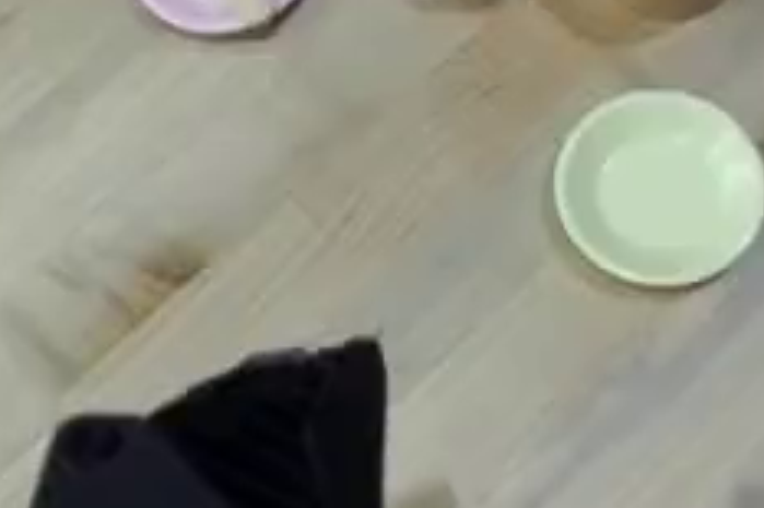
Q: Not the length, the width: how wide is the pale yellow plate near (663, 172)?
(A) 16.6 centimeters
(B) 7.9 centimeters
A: B
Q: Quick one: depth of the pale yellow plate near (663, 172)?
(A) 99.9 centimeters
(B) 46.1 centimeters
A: B
